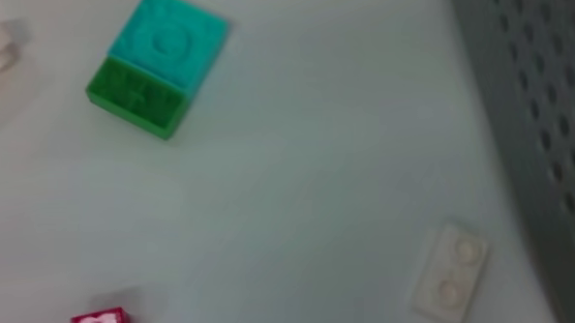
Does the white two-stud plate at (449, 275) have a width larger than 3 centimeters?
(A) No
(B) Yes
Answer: (A)
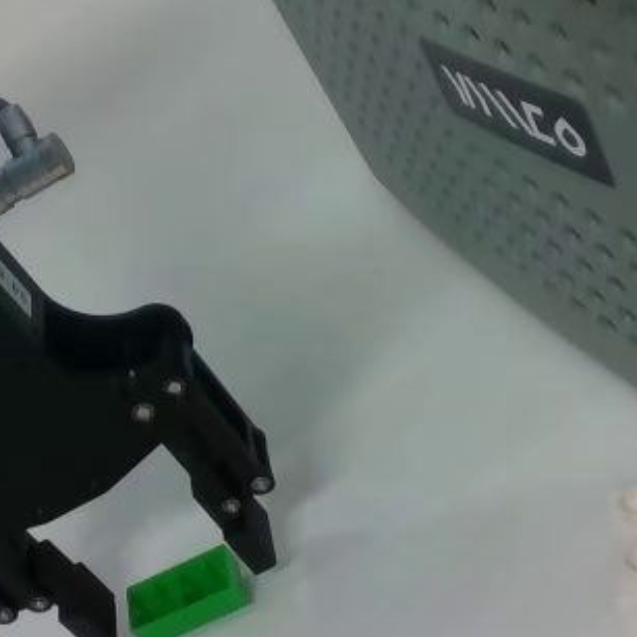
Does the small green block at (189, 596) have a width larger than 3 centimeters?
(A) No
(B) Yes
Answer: (A)
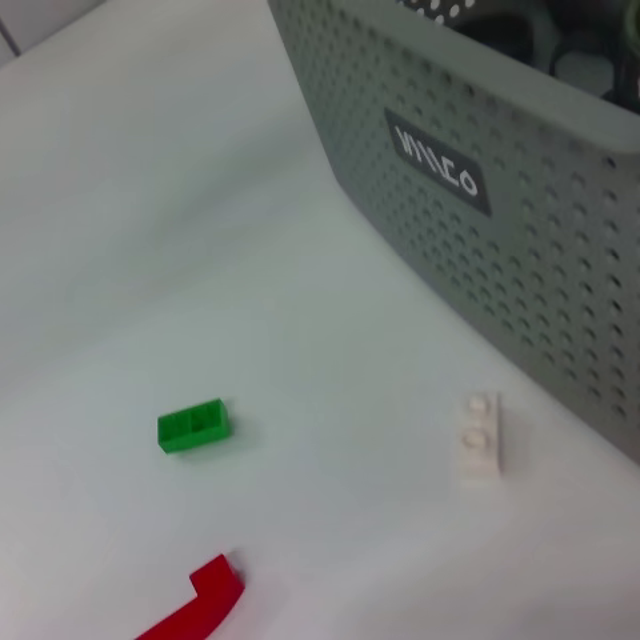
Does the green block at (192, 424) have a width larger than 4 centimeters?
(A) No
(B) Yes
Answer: (A)
